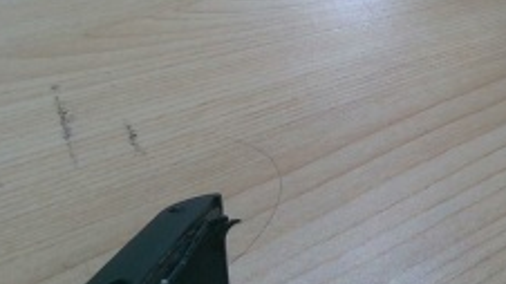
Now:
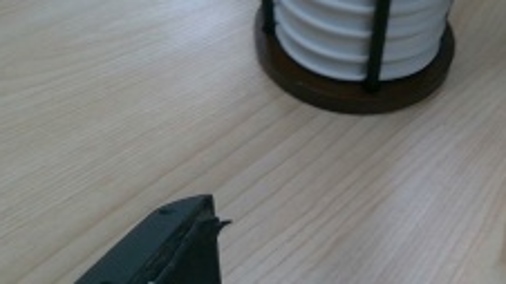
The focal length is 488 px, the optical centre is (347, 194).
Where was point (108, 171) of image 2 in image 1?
[385, 87]
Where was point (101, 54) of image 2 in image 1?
out of view
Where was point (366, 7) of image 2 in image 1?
out of view
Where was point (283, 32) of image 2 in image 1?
out of view
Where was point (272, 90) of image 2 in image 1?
out of view
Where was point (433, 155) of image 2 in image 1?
out of view
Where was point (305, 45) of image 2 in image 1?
out of view
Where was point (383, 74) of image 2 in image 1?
out of view
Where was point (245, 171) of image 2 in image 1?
out of view
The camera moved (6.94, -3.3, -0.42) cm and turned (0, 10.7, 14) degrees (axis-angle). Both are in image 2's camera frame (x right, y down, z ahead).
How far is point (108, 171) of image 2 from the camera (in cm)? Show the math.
Match in image 1: (385, 87)
Lens distortion: small
With the camera's turn undone = (385, 87) rotated by (0, -10.7, -14) degrees = (267, 91)
Parallax in x = 267 - 108 = 159 px
Pixels from centre = 267 - 347 = -80 px
Depth = (focal length × move right - pixels from centre × move ahead) / parallax = (488 × 6.94 - (-80) × (-0.42)) / 159 = (3386.72 - 33.6) / 159 = 3353.12 / 159 = 21.1 cm
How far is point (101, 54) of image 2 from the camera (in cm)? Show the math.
Match in image 1: out of view, so can't triangulate
Depth ≈ 24.7 cm
